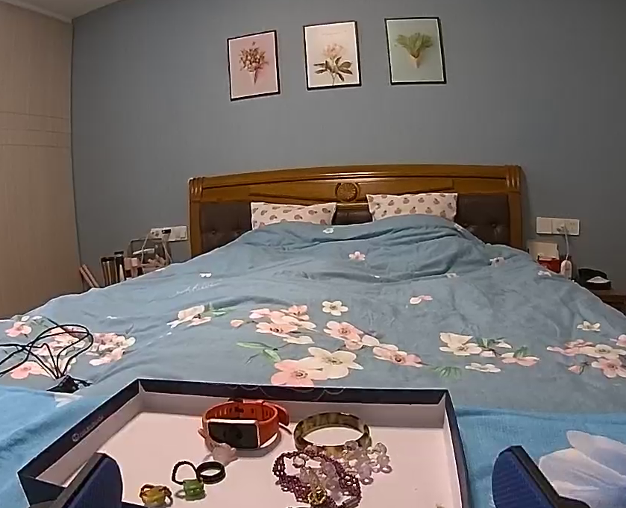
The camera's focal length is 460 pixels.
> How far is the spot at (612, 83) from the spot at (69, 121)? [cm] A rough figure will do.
336 cm
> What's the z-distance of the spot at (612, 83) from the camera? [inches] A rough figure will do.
80 in
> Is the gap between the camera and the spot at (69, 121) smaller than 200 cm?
no
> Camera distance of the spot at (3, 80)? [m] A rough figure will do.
2.13 m
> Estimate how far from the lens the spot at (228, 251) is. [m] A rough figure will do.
1.98 m
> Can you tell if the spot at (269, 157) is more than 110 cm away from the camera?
yes
